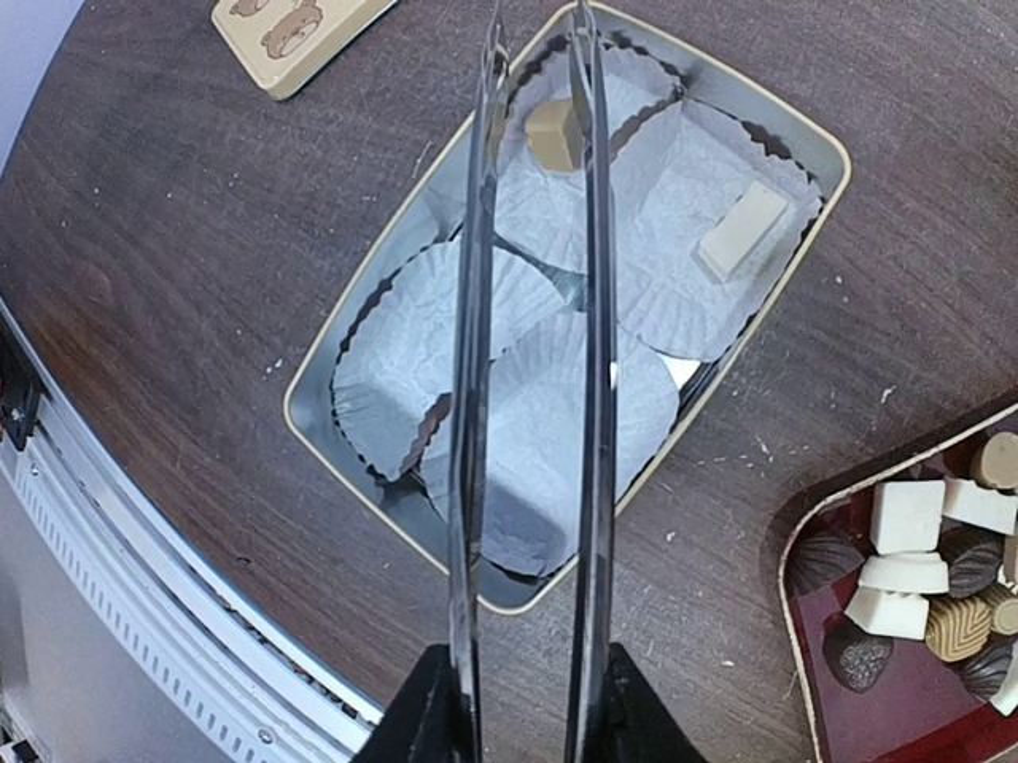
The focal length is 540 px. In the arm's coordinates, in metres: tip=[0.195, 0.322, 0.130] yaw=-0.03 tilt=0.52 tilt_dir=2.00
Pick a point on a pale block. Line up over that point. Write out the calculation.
Pale block: at (743, 234)
Where the gripper would land: (599, 528)
Gap right in the image ≈ 0.057 m
Gap up in the image ≈ 0.107 m
Image right, in the arm's axes = (cos(yaw), sin(yaw)) = (cos(-0.03), sin(-0.03)) = (1.000, -0.030)
Image up, in the arm's axes = (-sin(yaw), cos(yaw)) = (0.030, 1.000)
Move = gap right × image right + gap up × image up = 0.057 × (1.000, -0.030) + 0.107 × (0.030, 1.000) = (0.060, 0.105) m
New position = tip + move = (0.195, 0.322) + (0.060, 0.105) = (0.255, 0.427) m
Distance to move = √(0.060² + 0.105²) = 0.121 m
Lined up before the move (within 0.02 m)? 0.121 ≥ 0.02, so no
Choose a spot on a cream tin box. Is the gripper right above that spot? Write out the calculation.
Cream tin box: at (342, 358)
Where the gripper would land: (599, 528)
Gap right in the image ≈ -0.093 m
Gap up in the image ≈ 0.069 m
Image right, in the arm's axes = (cos(yaw), sin(yaw)) = (cos(-0.03), sin(-0.03)) = (1.000, -0.030)
Image up, in the arm's axes = (-sin(yaw), cos(yaw)) = (0.030, 1.000)
Move = gap right × image right + gap up × image up = -0.093 × (1.000, -0.030) + 0.069 × (0.030, 1.000) = (-0.091, 0.072) m
New position = tip + move = (0.195, 0.322) + (-0.091, 0.072) = (0.104, 0.394) m
Distance to move = √((-0.091)² + 0.072²) = 0.116 m
Lined up (within 0.02 m)? 0.116 ≥ 0.02, so no
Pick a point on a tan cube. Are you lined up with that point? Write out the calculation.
Tan cube: at (555, 134)
Where the gripper would land: (599, 528)
Gap right in the image ≈ -0.007 m
Gap up in the image ≈ 0.148 m
Image right, in the arm's axes = (cos(yaw), sin(yaw)) = (cos(-0.03), sin(-0.03)) = (1.000, -0.030)
Image up, in the arm's axes = (-sin(yaw), cos(yaw)) = (0.030, 1.000)
Move = gap right × image right + gap up × image up = -0.007 × (1.000, -0.030) + 0.148 × (0.030, 1.000) = (-0.003, 0.148) m
New position = tip + move = (0.195, 0.322) + (-0.003, 0.148) = (0.192, 0.470) m
Distance to move = √((-0.003)² + 0.148²) = 0.148 m
Lined up (within 0.02 m)? 0.148 ≥ 0.02, so no
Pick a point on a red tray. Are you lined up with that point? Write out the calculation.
Red tray: at (899, 706)
Where the gripper would land: (599, 528)
Gap right in the image ≈ 0.142 m
Gap up in the image ≈ -0.093 m
Image right, in the arm's axes = (cos(yaw), sin(yaw)) = (cos(-0.03), sin(-0.03)) = (1.000, -0.030)
Image up, in the arm's axes = (-sin(yaw), cos(yaw)) = (0.030, 1.000)
Move = gap right × image right + gap up × image up = 0.142 × (1.000, -0.030) + (-0.093) × (0.030, 1.000) = (0.139, -0.097) m
New position = tip + move = (0.195, 0.322) + (0.139, -0.097) = (0.334, 0.225) m
Distance to move = √(0.139² + (-0.097)²) = 0.169 m
Lined up (within 0.02 m)? 0.169 ≥ 0.02, so no
